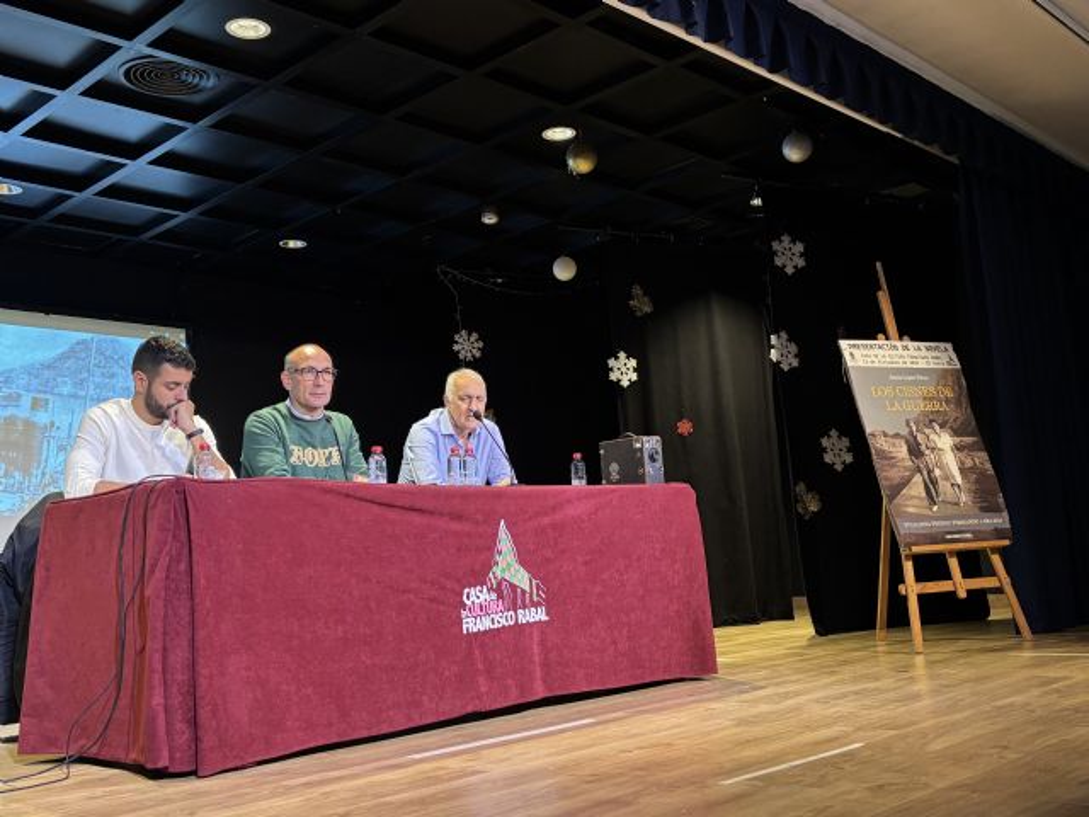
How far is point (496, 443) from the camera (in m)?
3.925
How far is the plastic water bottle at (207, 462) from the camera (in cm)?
302.5
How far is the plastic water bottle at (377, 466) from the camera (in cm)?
360.7
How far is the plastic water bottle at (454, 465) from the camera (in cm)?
388.3
